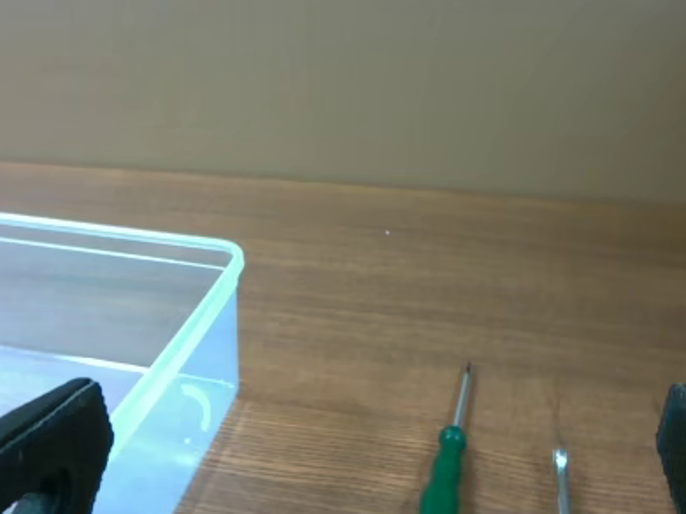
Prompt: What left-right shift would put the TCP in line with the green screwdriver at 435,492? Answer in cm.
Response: 2.4 cm right to line up with the green screwdriver at 435,492.

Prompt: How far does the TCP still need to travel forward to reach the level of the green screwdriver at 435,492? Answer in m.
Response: 0.126 m in the pointing direction.

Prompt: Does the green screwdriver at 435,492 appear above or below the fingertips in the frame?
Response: In the frame, the green screwdriver at 435,492 is below the fingertips.

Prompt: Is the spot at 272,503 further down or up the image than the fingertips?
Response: The spot at 272,503 is further down in the image.

